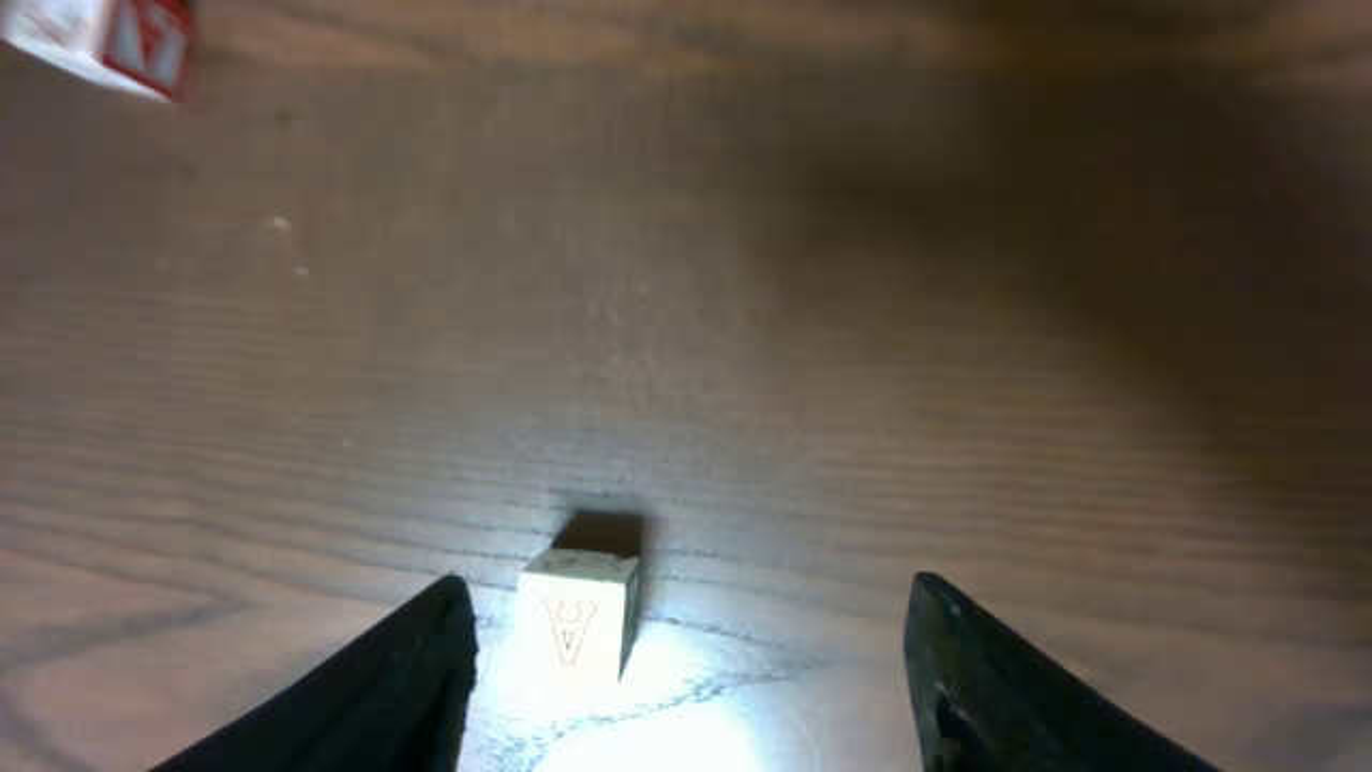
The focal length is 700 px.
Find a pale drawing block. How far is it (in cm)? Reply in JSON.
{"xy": [579, 586], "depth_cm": 19.2}
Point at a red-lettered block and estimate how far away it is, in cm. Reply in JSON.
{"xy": [116, 41], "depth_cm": 20.9}
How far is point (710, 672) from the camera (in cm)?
22.0
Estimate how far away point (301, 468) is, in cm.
23.1
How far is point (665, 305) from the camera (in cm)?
22.0
